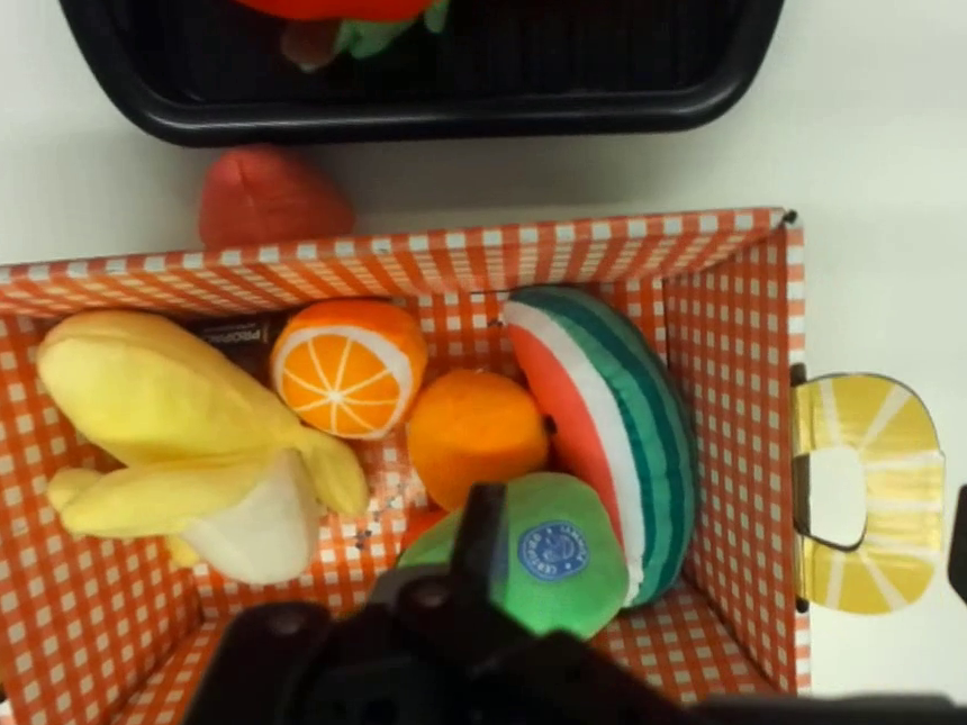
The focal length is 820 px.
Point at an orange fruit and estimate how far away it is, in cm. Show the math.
Location: (476, 433)
Endpoints: (410, 460), (535, 401)
Span in pixels = sqrt((535 - 410)^2 + (460 - 401)^2) = 138 px
Actual span: about 5.1 cm
Depth = focal length * actual span / span in pixels = 820 * 5.1 / 138 = 30.3 cm
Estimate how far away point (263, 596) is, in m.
0.352
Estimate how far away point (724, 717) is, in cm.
9.2
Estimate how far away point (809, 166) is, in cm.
33.4
